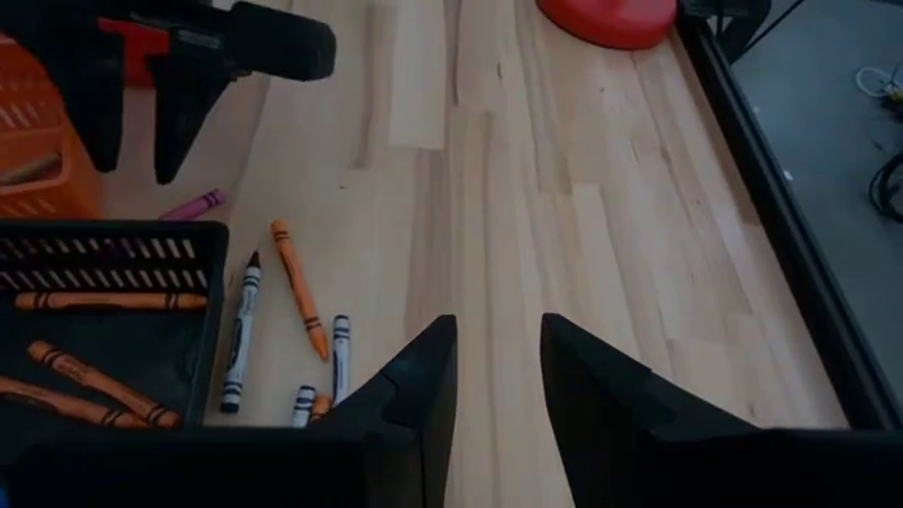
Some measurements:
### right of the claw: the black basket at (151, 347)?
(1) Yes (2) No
(2) No

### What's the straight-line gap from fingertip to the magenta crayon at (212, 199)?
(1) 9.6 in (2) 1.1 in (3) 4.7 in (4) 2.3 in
(1) 9.6 in

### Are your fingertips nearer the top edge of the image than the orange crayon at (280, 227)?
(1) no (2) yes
(1) no

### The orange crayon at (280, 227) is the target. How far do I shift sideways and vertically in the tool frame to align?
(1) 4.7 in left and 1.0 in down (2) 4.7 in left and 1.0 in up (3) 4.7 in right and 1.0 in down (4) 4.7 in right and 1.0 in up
(1) 4.7 in left and 1.0 in down

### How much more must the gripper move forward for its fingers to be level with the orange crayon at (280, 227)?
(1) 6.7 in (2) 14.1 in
(1) 6.7 in

